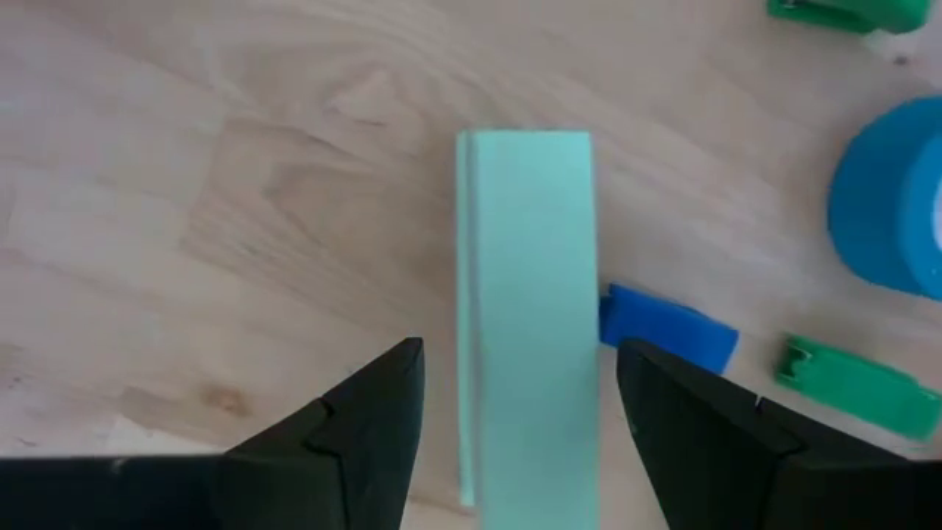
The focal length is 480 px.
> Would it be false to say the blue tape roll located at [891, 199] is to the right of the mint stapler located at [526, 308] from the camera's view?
No.
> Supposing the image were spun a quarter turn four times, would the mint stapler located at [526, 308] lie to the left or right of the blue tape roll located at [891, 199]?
Left.
